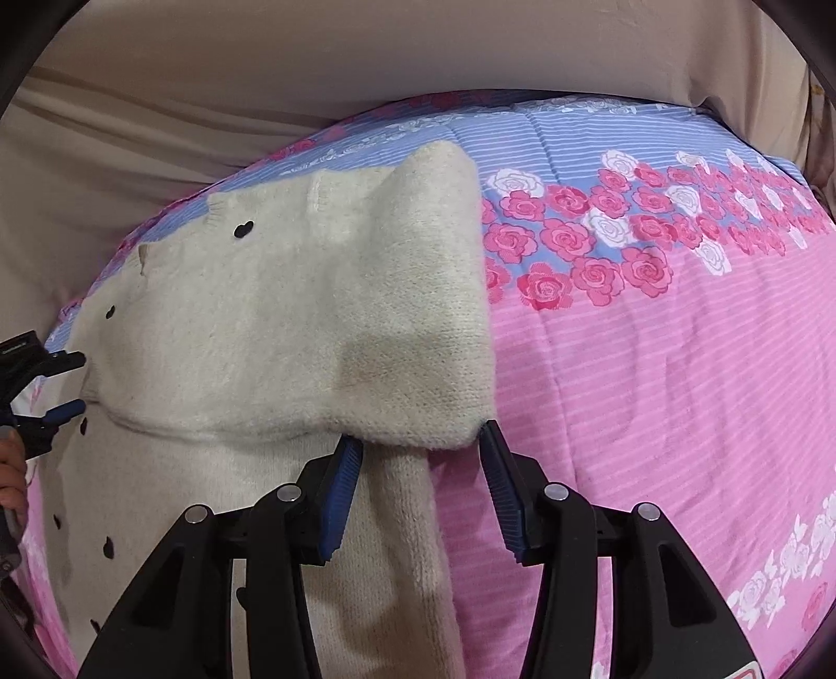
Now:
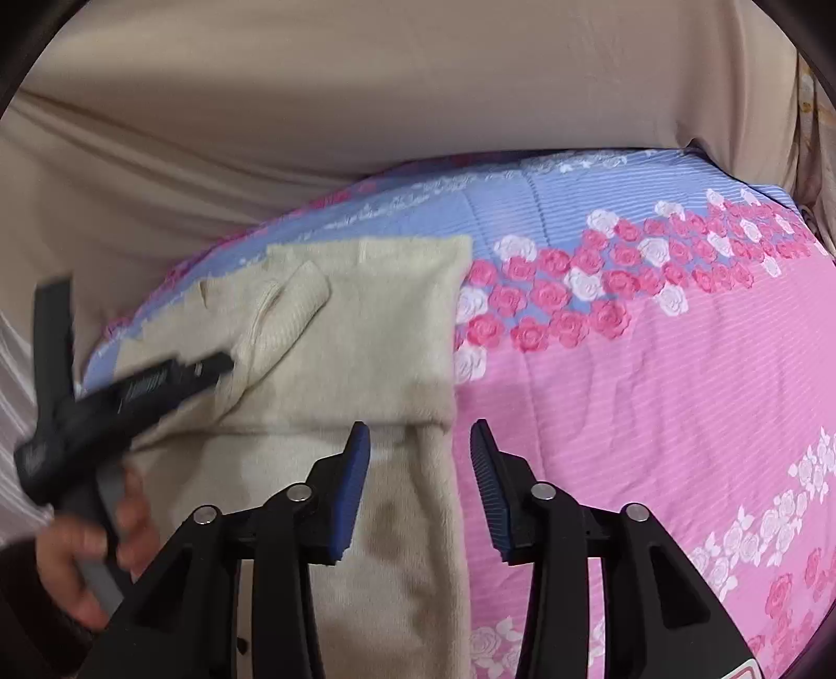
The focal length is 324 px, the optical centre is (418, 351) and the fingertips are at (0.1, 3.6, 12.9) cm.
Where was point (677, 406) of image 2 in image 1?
[737, 389]
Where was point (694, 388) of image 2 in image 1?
[751, 367]
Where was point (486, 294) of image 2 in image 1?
[479, 233]
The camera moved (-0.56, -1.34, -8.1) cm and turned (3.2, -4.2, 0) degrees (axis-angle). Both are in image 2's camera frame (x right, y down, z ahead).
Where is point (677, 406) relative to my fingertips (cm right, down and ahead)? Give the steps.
In image 1: (737, 389)
Lens distortion: too large to triangulate
Estimated depth ~ 17.4 cm
Right of the camera ~ 18.5 cm
Down from the camera ~ 3.9 cm
Offset = (right, down, depth) - fingertips = (18.5, 3.9, 17.4) - (0.1, 3.6, 12.9) = (18.4, 0.3, 4.5) cm
Between the fingers? no
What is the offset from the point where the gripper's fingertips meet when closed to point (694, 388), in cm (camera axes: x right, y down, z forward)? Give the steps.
In image 1: (751, 367)
Lens distortion: too large to triangulate
Estimated depth ~ 17.1 cm
Right of the camera ~ 20.2 cm
Down from the camera ~ 2.7 cm
Offset = (right, down, depth) - fingertips = (20.2, 2.7, 17.1) - (0.1, 3.6, 12.9) = (20.1, -0.9, 4.2) cm
Between the fingers? no
